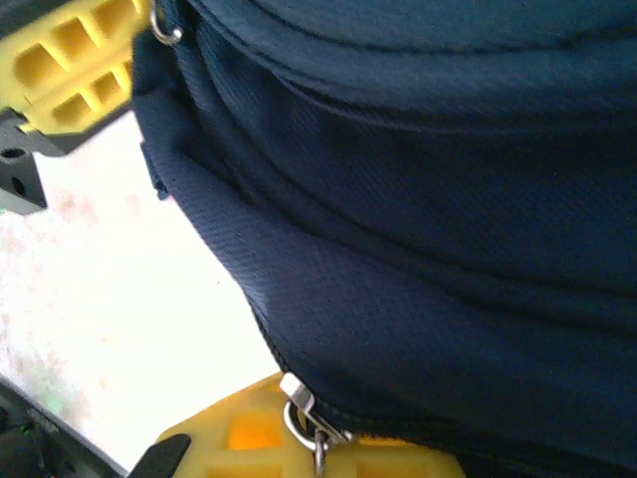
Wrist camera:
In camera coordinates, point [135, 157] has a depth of 26.8 cm.
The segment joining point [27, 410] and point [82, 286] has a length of 15.4 cm.
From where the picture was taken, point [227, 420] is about 6.9 cm away.
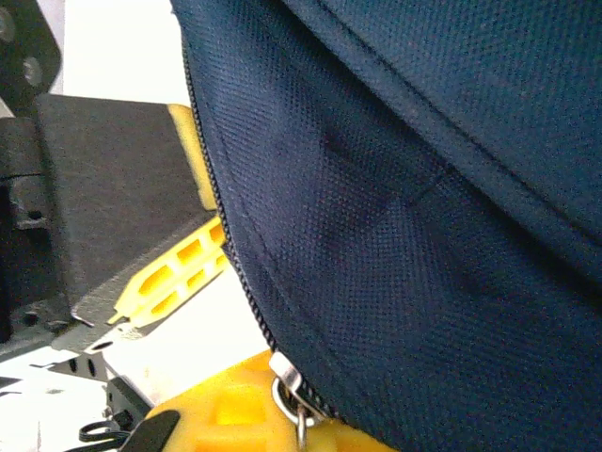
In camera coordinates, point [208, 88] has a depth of 7.8 cm.
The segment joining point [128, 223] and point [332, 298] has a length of 5.0 cm.
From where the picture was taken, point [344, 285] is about 6.7 cm away.
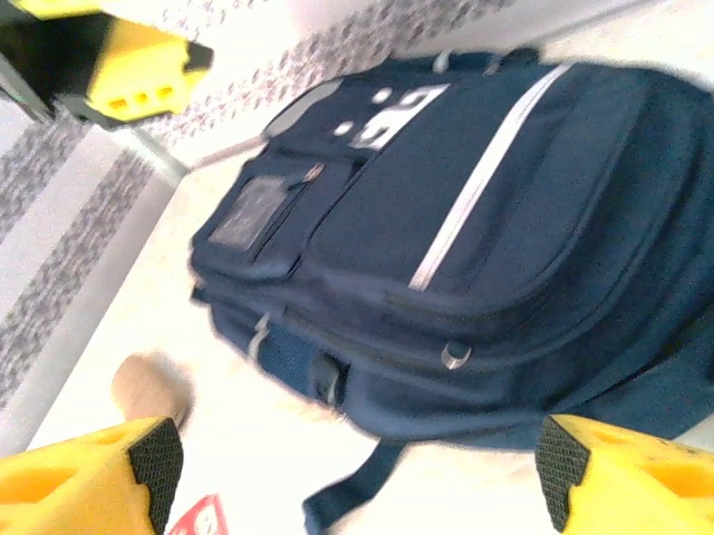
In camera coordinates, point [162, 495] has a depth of 8.7 cm.
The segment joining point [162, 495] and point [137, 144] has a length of 91.2 cm.
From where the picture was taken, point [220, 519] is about 37.5 cm away.
